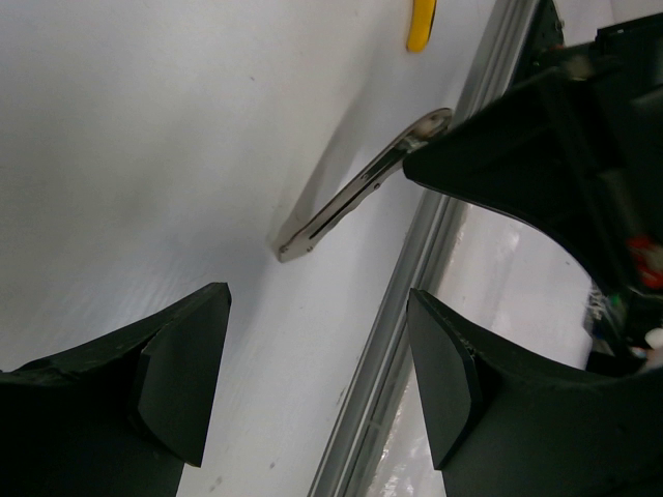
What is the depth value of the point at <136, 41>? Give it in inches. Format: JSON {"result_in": 7.1}
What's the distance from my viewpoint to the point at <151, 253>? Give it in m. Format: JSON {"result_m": 0.194}
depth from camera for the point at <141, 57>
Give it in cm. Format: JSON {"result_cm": 18.2}
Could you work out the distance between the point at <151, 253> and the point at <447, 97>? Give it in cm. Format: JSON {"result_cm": 28.3}
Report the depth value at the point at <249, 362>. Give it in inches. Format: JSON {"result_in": 9.4}
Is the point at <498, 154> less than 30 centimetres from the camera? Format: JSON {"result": true}
